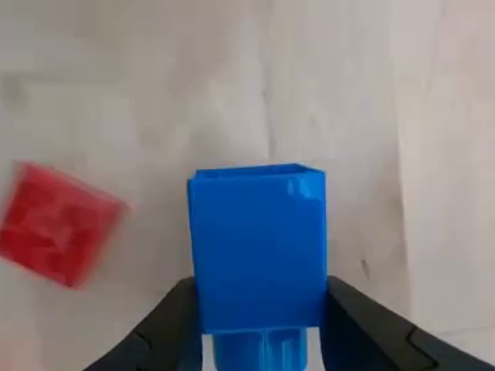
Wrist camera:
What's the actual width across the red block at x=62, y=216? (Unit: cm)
Around 3.1 cm across.
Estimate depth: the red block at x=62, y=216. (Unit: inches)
Estimated at 5.0 in.
